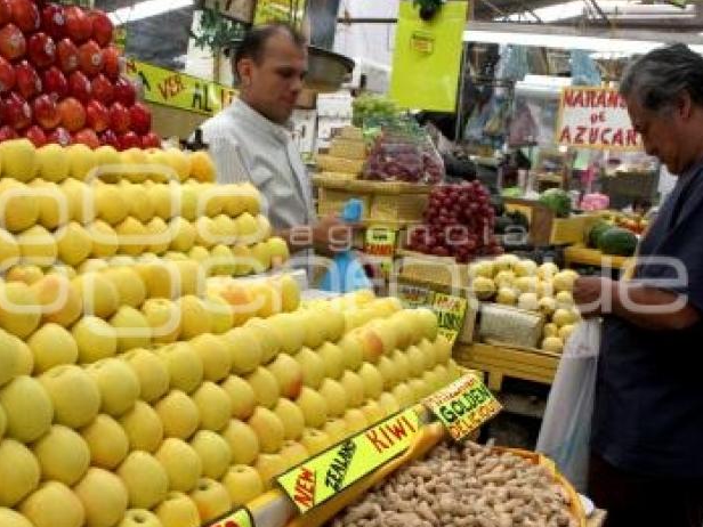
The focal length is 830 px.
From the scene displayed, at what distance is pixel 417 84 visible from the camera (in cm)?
576

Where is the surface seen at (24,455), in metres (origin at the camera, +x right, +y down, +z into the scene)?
(-0.49, 0.29, 1.23)

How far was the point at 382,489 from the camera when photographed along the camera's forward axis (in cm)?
194

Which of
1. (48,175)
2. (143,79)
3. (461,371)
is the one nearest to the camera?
(48,175)

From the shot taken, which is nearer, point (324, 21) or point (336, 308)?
point (336, 308)

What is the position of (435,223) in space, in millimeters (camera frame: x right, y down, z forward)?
(467, -226, 4679)

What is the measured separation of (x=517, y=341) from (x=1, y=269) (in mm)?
2541

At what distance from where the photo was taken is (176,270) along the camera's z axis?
1755 millimetres

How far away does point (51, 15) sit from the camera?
2.75 meters

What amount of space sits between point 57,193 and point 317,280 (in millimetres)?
1528

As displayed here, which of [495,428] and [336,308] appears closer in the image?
[336,308]

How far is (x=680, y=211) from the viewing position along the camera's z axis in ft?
7.66

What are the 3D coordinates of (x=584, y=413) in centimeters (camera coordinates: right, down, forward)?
(75, 48, 272)

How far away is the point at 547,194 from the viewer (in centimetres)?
649

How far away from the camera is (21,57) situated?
2.63 m

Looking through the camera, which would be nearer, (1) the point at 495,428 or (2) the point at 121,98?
(2) the point at 121,98

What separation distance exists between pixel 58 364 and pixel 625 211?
8143mm

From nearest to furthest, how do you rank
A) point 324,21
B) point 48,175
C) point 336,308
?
1. point 48,175
2. point 336,308
3. point 324,21

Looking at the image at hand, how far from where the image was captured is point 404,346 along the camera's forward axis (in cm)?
237

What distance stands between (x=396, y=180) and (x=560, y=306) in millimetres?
1455

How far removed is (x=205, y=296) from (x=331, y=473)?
0.46 metres

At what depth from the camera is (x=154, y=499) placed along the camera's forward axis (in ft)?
4.61

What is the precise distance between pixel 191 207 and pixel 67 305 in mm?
677
